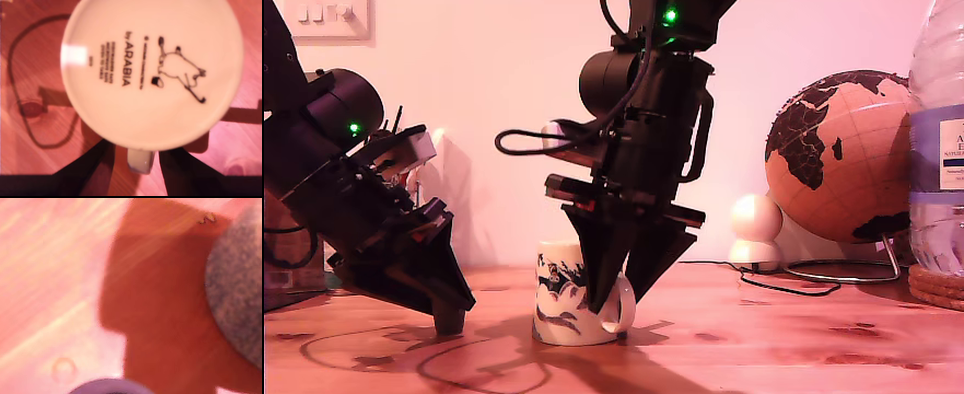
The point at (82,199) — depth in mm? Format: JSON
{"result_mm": 196}
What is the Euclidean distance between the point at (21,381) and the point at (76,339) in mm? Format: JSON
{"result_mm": 27}
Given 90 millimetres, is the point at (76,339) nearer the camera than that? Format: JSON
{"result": false}
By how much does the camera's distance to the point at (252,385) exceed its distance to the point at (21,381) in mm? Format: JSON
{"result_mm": 23}
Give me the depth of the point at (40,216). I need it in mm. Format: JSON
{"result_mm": 186}
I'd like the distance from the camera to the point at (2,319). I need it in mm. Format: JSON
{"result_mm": 161}
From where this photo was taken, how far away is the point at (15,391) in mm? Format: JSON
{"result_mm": 150}
